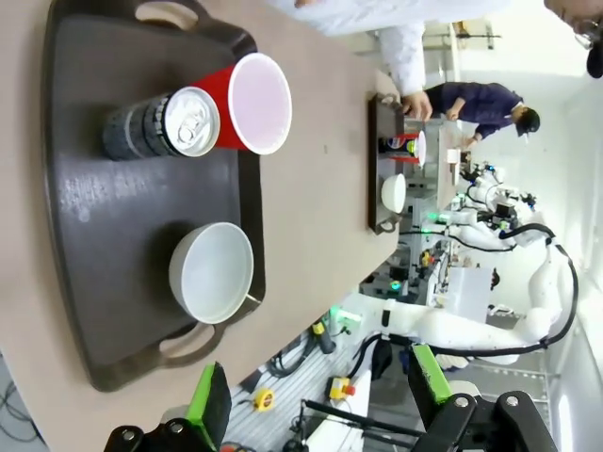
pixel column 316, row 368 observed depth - 43.8 inches
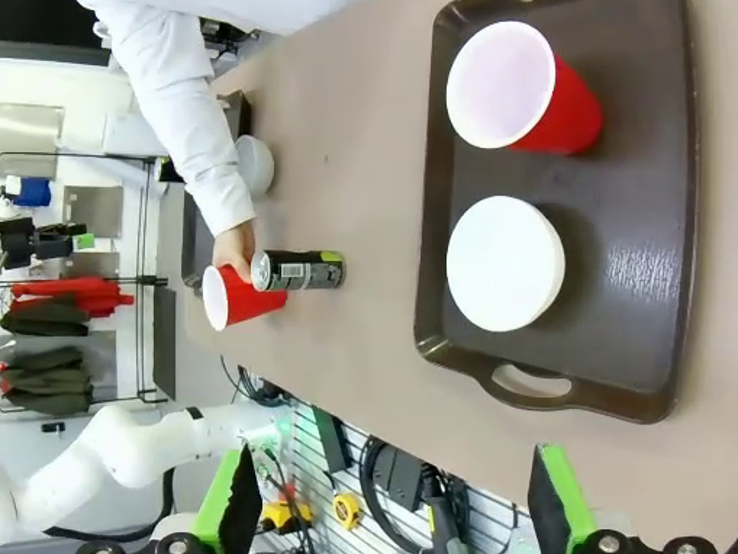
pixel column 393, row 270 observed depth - 24.4 inches
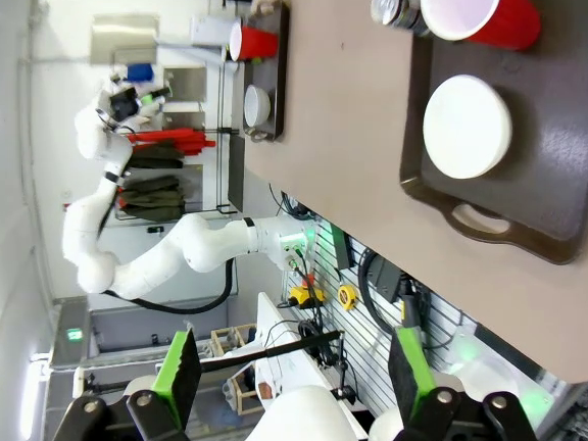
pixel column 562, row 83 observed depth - 11.4 inches
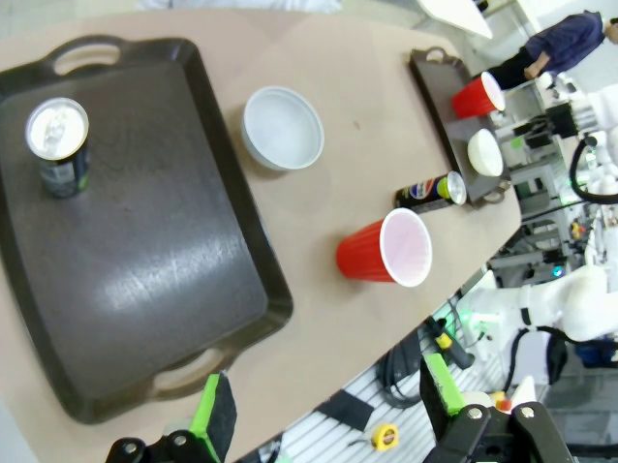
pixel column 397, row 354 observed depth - 28.5 inches
